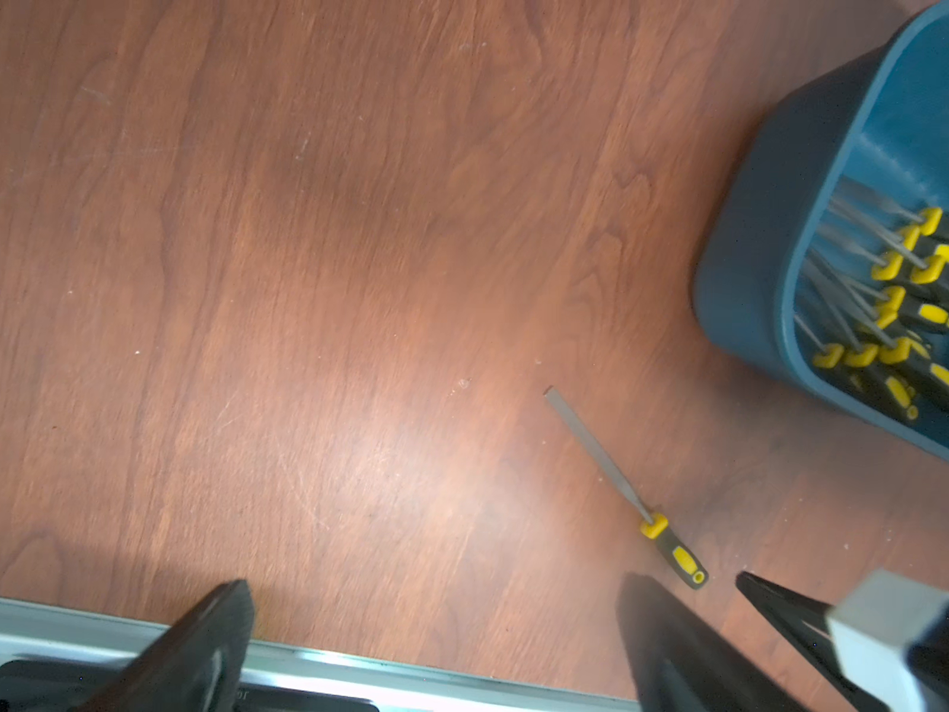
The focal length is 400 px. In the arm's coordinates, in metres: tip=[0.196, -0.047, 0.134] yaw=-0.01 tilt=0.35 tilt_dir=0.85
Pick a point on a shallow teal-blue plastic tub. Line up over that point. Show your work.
Shallow teal-blue plastic tub: pixel (907, 120)
Where the gripper would land: (383, 417)
Offset right in the picture ≈ 0.301 m
Offset up in the picture ≈ 0.150 m
Picture right, in the arm's axes = (cos(yaw), sin(yaw)) = (cos(-0.01), sin(-0.01)) = (1.000, -0.010)
Picture up, in the arm's axes = (-sin(yaw), cos(yaw)) = (0.010, 1.000)
Move = offset right × picture right + offset up × picture up = 0.301 × (1.000, -0.010) + 0.150 × (0.010, 1.000) = (0.302, 0.147) m
New position = tip + move = (0.196, -0.047) + (0.302, 0.147) = (0.498, 0.100) m
Length of the move = √(0.302² + 0.147²) = 0.336 m
Already lined up (within 0.02 m)? 0.336 ≥ 0.02, so no
